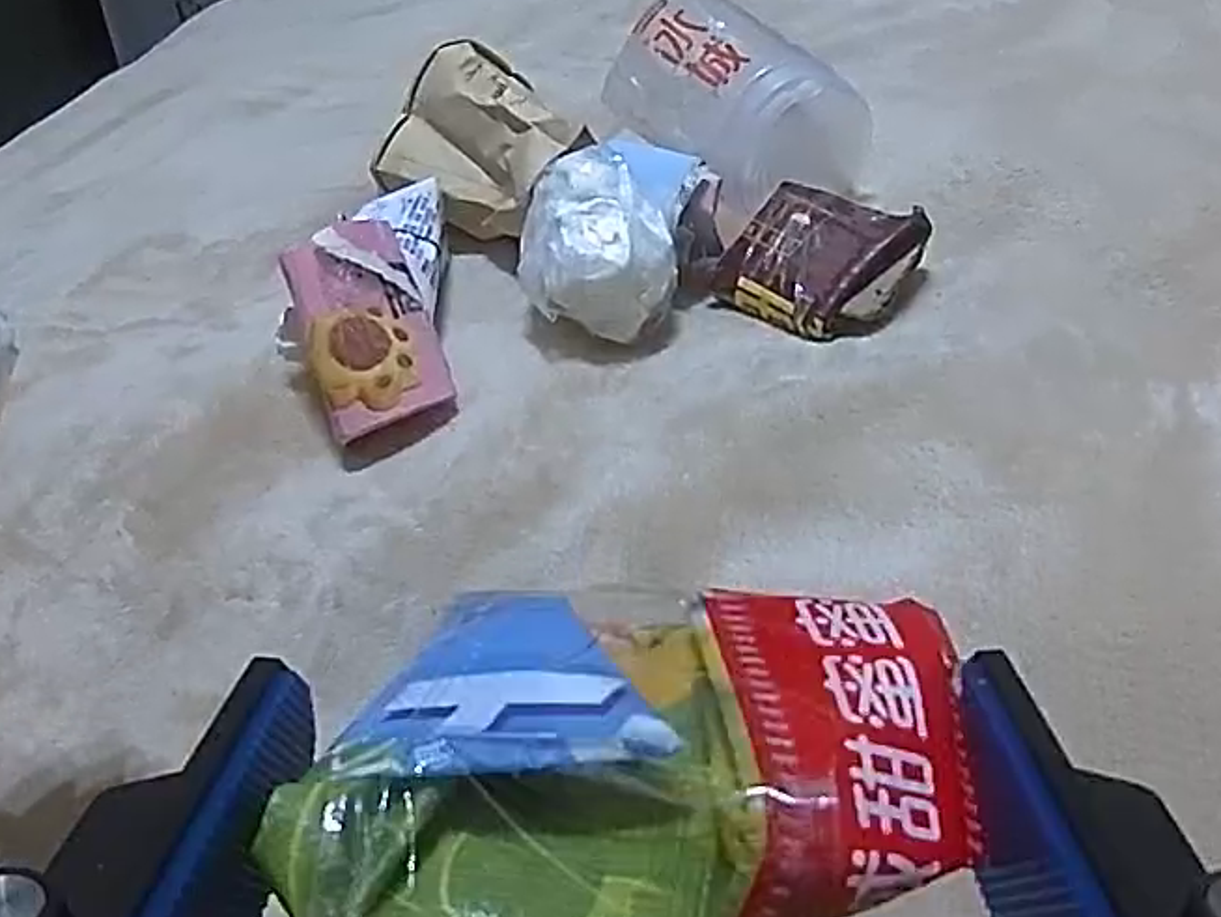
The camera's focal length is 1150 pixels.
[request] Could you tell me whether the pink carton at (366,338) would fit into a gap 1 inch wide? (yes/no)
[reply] No.
